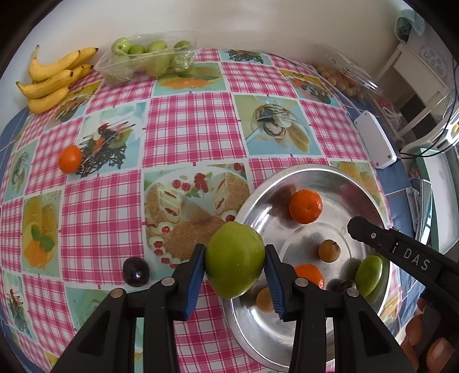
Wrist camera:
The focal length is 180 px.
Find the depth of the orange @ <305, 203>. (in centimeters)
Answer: 16.6
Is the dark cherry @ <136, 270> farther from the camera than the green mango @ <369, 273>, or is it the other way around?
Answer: green mango
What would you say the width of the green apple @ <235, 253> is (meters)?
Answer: 0.036
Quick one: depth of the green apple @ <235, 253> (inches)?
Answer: 3.7
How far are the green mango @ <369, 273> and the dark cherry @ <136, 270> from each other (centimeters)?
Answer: 25.2
